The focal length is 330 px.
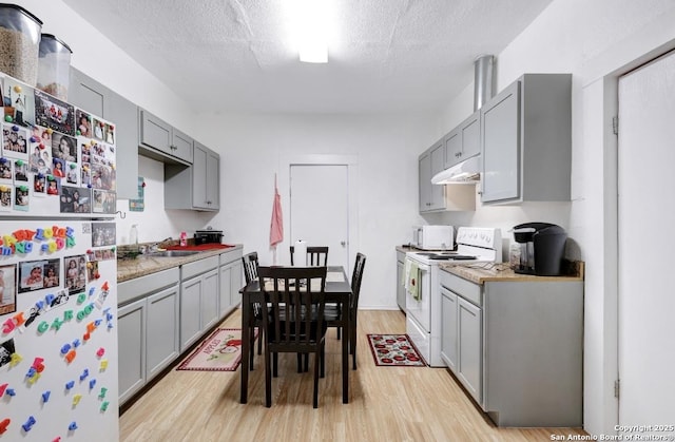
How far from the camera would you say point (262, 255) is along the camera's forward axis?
15.2 ft

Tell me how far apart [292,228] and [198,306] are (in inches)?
69.1

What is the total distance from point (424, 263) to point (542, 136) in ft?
4.40

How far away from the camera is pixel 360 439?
1.86 meters

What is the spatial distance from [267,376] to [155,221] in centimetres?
232

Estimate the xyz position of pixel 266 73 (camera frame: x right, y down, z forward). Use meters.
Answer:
(-0.71, -1.48, 3.35)

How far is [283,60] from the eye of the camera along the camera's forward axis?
3.08 m

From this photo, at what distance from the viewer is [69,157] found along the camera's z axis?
1.38 metres

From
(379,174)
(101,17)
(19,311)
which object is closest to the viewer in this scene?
(19,311)

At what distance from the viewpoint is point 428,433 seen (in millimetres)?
1919

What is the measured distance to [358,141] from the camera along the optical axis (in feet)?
15.2

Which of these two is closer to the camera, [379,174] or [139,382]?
[139,382]

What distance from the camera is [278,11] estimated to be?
2.35 meters

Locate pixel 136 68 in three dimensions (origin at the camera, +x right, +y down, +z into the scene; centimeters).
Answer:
(-190, -145, 316)

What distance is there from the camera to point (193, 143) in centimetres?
381

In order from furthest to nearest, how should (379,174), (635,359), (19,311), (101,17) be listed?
(379,174), (101,17), (635,359), (19,311)

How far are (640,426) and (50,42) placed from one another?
3.35m

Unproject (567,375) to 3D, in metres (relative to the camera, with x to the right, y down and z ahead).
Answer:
(1.34, 0.89, 1.94)

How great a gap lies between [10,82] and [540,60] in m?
2.93

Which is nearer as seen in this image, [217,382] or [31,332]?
[31,332]

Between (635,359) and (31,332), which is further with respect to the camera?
(635,359)

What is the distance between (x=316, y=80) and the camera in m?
3.51

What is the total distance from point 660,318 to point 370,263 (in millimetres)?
3261
